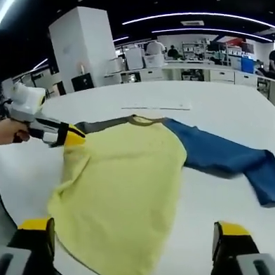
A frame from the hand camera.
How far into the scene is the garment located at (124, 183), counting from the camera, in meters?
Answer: Looks like 0.259m.
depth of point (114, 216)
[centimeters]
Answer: Somewhere near 20.0cm.
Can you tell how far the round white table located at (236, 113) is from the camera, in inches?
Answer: About 17.9in from the camera.
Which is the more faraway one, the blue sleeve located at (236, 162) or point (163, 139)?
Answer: Point (163, 139) is deeper.
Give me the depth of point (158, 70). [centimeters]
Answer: 224.4cm, roughly.
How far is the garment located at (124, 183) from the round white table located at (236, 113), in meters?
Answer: Around 0.471m.
